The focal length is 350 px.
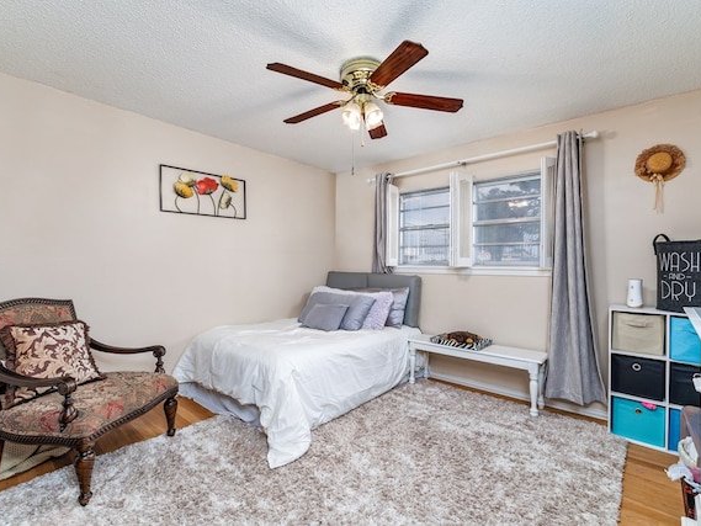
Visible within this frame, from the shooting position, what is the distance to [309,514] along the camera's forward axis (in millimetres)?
1739

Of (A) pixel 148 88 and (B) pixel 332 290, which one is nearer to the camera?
(A) pixel 148 88

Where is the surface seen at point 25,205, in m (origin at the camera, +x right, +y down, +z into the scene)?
(-2.23, -0.40, 2.49)

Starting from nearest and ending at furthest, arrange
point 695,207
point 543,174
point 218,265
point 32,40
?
point 32,40 < point 695,207 < point 543,174 < point 218,265

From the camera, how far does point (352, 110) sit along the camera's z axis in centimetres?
217

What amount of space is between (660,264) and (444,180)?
6.57 feet

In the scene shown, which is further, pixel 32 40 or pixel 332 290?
pixel 332 290

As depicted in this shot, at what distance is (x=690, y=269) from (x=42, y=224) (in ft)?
14.4

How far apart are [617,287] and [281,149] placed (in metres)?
3.37

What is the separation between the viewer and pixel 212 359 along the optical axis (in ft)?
9.64

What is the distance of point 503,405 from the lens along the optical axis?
9.81 feet

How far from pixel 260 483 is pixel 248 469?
17 centimetres

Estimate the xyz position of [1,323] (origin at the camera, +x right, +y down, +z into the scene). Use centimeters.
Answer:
(-214, 37, 223)

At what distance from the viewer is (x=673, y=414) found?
2261mm

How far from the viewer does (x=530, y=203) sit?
3.24 m

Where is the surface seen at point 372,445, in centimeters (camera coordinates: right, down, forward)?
(15, 122, 236)

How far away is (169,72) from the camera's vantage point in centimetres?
233

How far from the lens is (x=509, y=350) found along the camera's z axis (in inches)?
121

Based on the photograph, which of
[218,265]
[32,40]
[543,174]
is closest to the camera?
[32,40]

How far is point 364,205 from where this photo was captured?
4.46 m

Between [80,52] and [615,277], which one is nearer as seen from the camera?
[80,52]

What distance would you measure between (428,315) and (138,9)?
3.35 m

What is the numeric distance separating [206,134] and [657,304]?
13.1 ft
